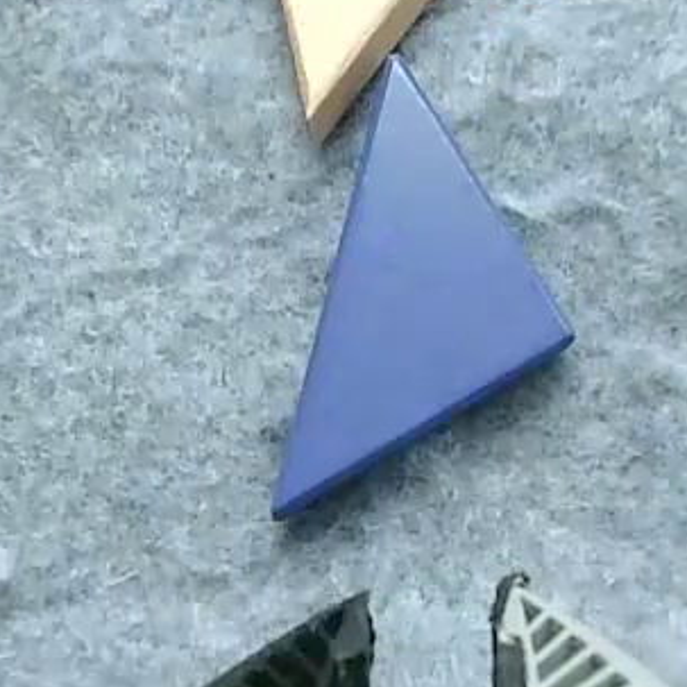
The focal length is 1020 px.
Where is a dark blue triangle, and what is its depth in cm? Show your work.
Location: (438, 316)
Edges: (329, 286), (564, 347)
Apparent size = √((564 - 329)² + (347 - 286)²) = 243 px
Physical size ≈ 3.3 cm
Depth = focal length · physical size / apparent size = 1020 · 3.3 / 243 = 13.9 cm
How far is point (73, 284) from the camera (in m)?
0.150
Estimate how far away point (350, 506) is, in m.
0.143
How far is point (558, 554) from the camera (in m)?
0.140
